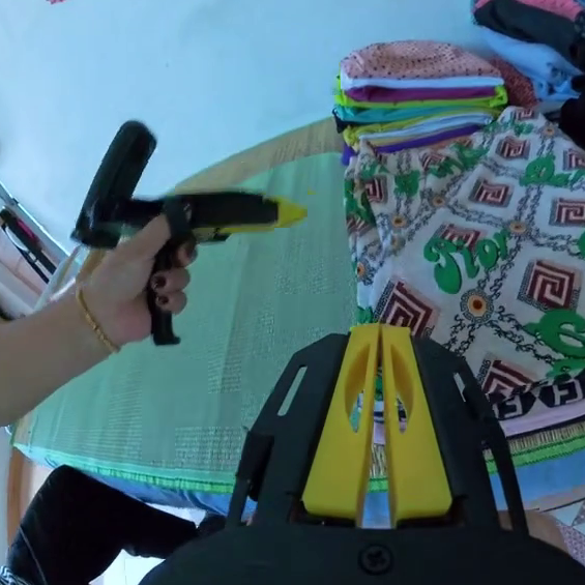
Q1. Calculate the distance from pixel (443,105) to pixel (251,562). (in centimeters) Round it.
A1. 96 cm

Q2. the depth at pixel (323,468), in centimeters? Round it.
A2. 6 cm

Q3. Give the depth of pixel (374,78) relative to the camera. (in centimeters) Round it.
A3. 69 cm

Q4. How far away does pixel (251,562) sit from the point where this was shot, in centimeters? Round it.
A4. 4 cm

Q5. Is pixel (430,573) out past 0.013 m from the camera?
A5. yes

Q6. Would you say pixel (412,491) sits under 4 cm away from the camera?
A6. no

